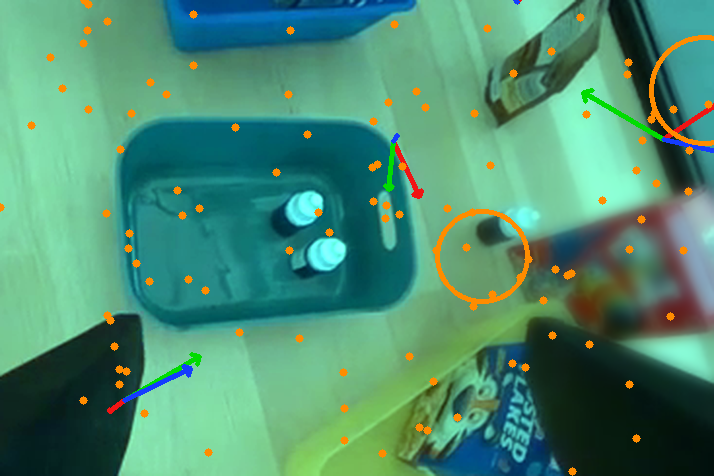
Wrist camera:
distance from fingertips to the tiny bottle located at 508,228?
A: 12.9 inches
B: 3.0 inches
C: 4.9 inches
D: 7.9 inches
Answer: A
